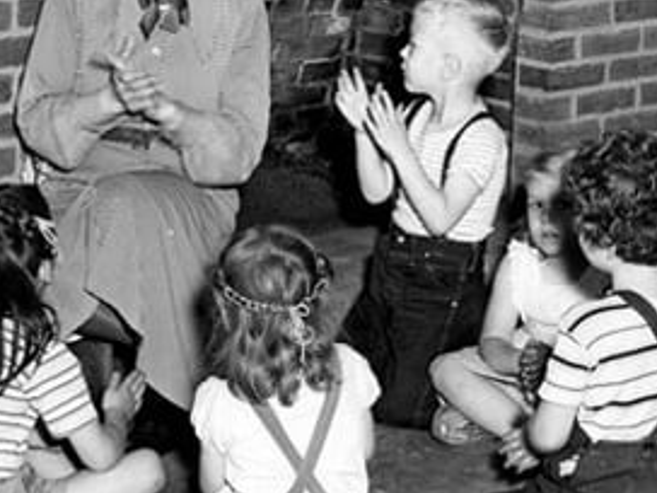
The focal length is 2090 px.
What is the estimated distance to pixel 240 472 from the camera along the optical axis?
152 inches

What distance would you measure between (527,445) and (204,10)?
1.31 metres

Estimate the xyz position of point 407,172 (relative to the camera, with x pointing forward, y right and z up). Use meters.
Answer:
(4.65, 0.17, 0.16)

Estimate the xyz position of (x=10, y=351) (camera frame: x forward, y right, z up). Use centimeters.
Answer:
(390, -59, -20)

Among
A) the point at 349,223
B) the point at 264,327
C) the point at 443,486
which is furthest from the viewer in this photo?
the point at 349,223

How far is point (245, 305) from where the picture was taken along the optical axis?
12.4ft

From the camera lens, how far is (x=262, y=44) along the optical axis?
482 centimetres

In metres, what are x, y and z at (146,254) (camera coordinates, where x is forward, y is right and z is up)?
(4.49, -0.39, -0.02)

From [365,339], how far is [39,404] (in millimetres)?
1232

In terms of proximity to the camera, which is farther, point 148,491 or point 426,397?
point 426,397

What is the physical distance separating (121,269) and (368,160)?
67 cm

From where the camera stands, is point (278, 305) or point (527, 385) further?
point (527, 385)

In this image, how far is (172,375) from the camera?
4.52 meters

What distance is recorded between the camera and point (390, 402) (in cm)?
491

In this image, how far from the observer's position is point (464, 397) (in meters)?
4.72

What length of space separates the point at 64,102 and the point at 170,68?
0.25 meters

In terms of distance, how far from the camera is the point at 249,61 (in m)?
4.80

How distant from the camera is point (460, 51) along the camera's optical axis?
4.76 meters

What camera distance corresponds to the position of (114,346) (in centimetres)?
471

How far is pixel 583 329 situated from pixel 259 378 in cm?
60

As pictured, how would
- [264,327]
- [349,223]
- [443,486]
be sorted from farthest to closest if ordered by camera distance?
[349,223]
[443,486]
[264,327]

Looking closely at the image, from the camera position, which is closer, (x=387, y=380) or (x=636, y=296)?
(x=636, y=296)

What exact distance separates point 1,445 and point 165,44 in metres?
1.18
